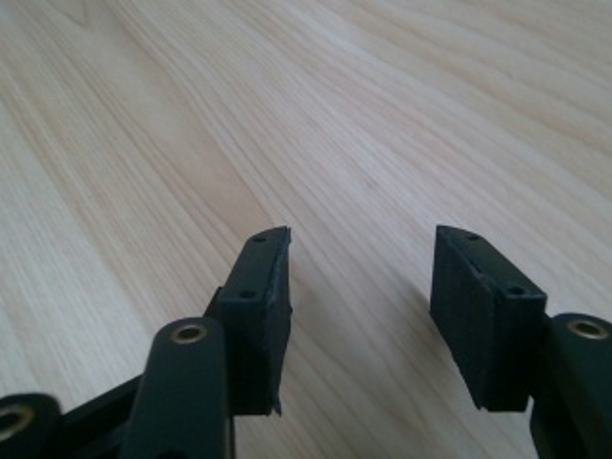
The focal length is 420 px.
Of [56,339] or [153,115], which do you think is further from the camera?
[153,115]

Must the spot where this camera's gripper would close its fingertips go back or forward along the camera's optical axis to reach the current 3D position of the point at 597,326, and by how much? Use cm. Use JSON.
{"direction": "back", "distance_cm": 4.9}

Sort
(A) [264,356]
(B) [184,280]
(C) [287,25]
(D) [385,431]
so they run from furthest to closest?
(C) [287,25] → (B) [184,280] → (D) [385,431] → (A) [264,356]

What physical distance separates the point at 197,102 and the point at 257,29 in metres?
0.045

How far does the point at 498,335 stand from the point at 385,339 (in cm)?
4.3

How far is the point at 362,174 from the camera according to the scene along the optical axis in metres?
0.131

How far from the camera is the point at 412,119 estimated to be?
0.465ft

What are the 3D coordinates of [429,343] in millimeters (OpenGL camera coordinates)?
(32, -29, -105)

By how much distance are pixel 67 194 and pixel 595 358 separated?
0.140 metres

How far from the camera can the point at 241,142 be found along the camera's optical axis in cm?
14.0

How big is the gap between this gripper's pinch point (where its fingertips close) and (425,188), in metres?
0.034

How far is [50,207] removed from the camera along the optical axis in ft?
0.425

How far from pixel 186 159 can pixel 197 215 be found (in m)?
0.022

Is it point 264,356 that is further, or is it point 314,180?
point 314,180

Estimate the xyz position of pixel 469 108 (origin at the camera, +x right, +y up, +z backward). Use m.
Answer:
(0.058, 0.043, -0.144)

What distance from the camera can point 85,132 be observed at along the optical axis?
0.475 ft

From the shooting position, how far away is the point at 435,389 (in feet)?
0.326

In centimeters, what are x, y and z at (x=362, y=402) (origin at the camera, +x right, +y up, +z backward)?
(1.4, -4.1, -9.9)

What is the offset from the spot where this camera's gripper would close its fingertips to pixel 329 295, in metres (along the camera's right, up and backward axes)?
(-0.008, -0.011, 0.000)

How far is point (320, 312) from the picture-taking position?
4.33 inches

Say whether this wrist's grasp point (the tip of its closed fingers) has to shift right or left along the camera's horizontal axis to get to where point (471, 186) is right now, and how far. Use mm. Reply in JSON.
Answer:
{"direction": "right", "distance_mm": 37}

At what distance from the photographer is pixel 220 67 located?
6.26 inches

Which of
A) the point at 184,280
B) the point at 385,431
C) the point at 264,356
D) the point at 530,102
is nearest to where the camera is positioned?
the point at 264,356

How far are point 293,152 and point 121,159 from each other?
56 mm

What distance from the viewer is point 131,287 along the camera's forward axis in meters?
0.116

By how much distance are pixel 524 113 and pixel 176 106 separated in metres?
0.123

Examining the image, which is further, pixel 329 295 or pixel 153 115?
pixel 153 115
